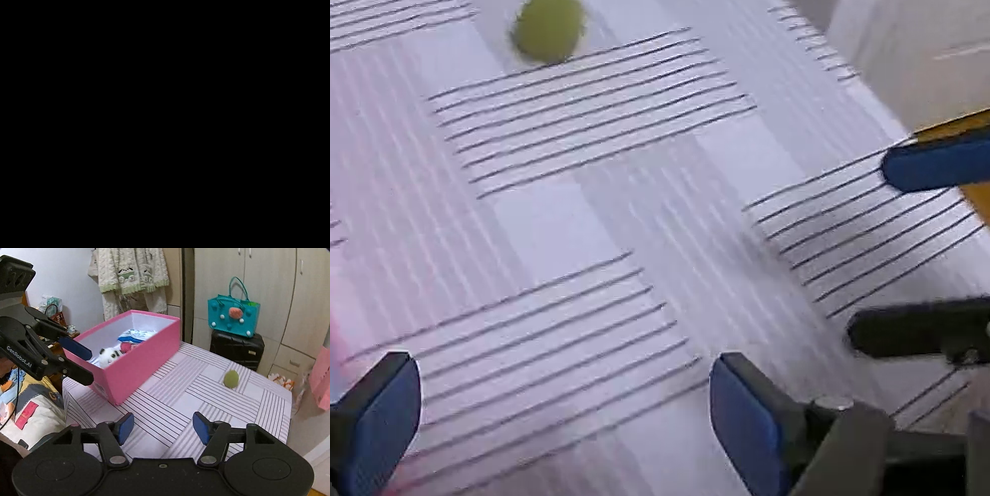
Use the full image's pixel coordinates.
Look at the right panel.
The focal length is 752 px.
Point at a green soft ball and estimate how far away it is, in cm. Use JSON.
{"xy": [548, 26], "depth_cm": 43.3}
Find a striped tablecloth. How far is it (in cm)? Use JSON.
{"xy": [548, 217], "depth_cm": 38.3}
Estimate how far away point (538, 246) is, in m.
0.37
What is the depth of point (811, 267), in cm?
37.9
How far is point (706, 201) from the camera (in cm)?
40.0
